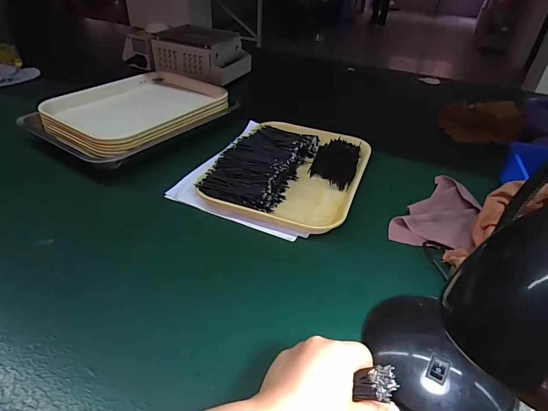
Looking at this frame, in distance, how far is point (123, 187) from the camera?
1.776ft

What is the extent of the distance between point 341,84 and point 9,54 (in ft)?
3.378

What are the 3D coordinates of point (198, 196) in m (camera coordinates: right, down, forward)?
(-0.107, -0.013, 0.505)

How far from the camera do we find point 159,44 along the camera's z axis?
33.81 inches

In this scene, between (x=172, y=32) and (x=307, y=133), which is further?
(x=172, y=32)

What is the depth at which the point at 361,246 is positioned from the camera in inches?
18.23

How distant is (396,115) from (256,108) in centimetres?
53.0

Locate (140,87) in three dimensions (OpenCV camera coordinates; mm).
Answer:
(-276, -245, 738)

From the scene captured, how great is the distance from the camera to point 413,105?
1310 mm

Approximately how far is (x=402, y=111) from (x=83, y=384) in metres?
1.310

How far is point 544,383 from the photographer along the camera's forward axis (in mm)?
129

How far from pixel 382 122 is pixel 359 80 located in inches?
7.00

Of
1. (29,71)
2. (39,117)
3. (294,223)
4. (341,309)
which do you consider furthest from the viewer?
(29,71)

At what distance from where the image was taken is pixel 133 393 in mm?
299

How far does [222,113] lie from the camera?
70.7 centimetres

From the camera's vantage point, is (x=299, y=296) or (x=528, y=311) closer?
(x=528, y=311)

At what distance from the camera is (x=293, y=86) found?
138.6 centimetres

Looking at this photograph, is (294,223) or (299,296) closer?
(299,296)

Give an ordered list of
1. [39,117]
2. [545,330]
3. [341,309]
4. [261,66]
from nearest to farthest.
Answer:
[545,330], [341,309], [39,117], [261,66]

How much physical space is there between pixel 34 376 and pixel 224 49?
30.25 inches

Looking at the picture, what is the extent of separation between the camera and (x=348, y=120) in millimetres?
1388

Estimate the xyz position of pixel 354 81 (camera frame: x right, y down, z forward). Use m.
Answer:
(0.303, -0.467, 1.339)

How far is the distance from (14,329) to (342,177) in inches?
17.99
